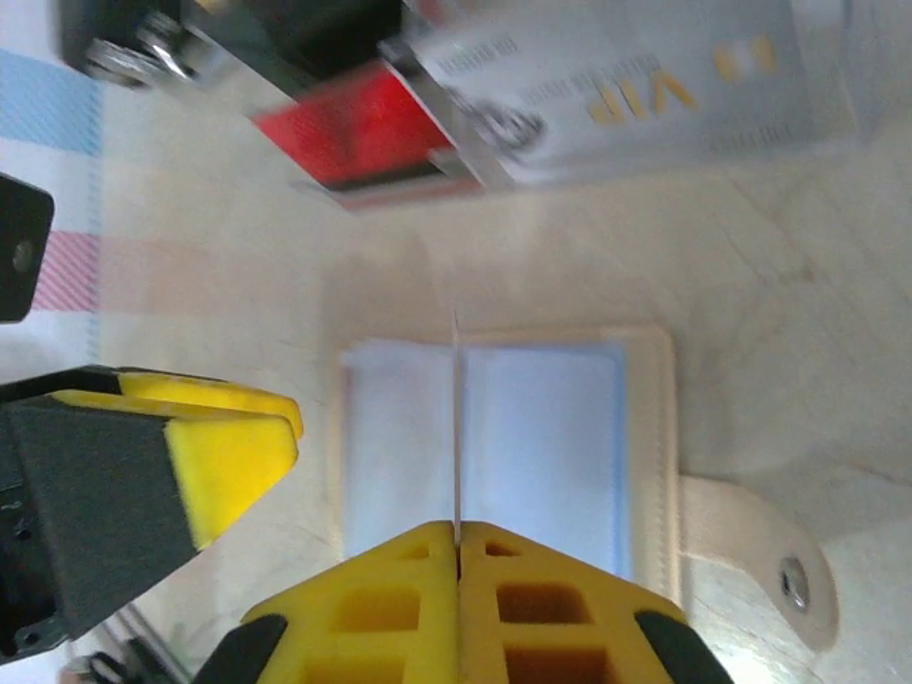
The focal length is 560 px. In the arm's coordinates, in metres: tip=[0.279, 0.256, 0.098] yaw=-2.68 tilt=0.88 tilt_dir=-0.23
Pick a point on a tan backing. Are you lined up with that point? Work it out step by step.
Tan backing: at (653, 456)
Going straight down, the gripper lands at: (666, 482)
Error right in the image ≈ -0.003 m
Error up in the image ≈ 0.007 m
Image right, in the arm's axes = (cos(yaw), sin(yaw)) = (cos(-2.68), sin(-2.68)) = (-0.895, -0.445)
Image up, in the arm's axes = (-sin(yaw), cos(yaw)) = (0.445, -0.895)
Move = error right * image right + error up * image up = -0.003 * (-0.895, -0.445) + 0.007 * (0.445, -0.895) = (0.006, -0.005) m
Target = tip + move = (0.279, 0.256) + (0.006, -0.005) = (0.285, 0.251) m
Length of the move = sqrt(0.006^2 + (-0.005)^2) = 0.008 m
Lined up (within 0.02 m)? 0.008 < 0.02, so yes
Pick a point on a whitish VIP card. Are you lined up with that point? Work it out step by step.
Whitish VIP card: at (641, 79)
Going straight down, the gripper lands at: (666, 482)
Error right in the image ≈ 0.011 m (measured in the arm's xy plane; from this camera angle, the point appears left of the landing spot)
Error up in the image ≈ 0.097 m
Image right, in the arm's axes = (cos(yaw), sin(yaw)) = (cos(-2.68), sin(-2.68)) = (-0.895, -0.445)
Image up, in the arm's axes = (-sin(yaw), cos(yaw)) = (0.445, -0.895)
Move = error right * image right + error up * image up = 0.011 * (-0.895, -0.445) + 0.097 * (0.445, -0.895) = (0.033, -0.092) m
Target = tip + move = (0.279, 0.256) + (0.033, -0.092) = (0.312, 0.164) m
Length of the move = sqrt(0.033^2 + (-0.092)^2) = 0.098 m
Lined up (within 0.02 m)? 0.098 >= 0.02, so no
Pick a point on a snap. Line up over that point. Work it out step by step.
Snap: at (797, 582)
Going straight down, the gripper lands at: (666, 482)
Error right in the image ≈ 0.030 m
Error up in the image ≈ -0.021 m
Image right, in the arm's axes = (cos(yaw), sin(yaw)) = (cos(-2.68), sin(-2.68)) = (-0.895, -0.445)
Image up, in the arm's axes = (-sin(yaw), cos(yaw)) = (0.445, -0.895)
Move = error right * image right + error up * image up = 0.030 * (-0.895, -0.445) + (-0.021) * (0.445, -0.895) = (-0.036, 0.005) m
Target = tip + move = (0.279, 0.256) + (-0.036, 0.005) = (0.243, 0.261) m
Length of the move = sqrt((-0.036)^2 + 0.005^2) = 0.036 m
Lined up before moving (within 0.02 m)? 0.036 >= 0.02, so no
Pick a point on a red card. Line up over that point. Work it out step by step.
Red card: at (374, 126)
Going straight down, the gripper lands at: (666, 482)
Error right in the image ≈ -0.081 m
Error up in the image ≈ 0.115 m
Image right, in the arm's axes = (cos(yaw), sin(yaw)) = (cos(-2.68), sin(-2.68)) = (-0.895, -0.445)
Image up, in the arm's axes = (-sin(yaw), cos(yaw)) = (0.445, -0.895)
Move = error right * image right + error up * image up = -0.081 * (-0.895, -0.445) + 0.115 * (0.445, -0.895) = (0.124, -0.067) m
Target = tip + move = (0.279, 0.256) + (0.124, -0.067) = (0.403, 0.189) m
Length of the move = sqrt(0.124^2 + (-0.067)^2) = 0.141 m
Lined up before moving (within 0.02 m)? 0.141 >= 0.02, so no
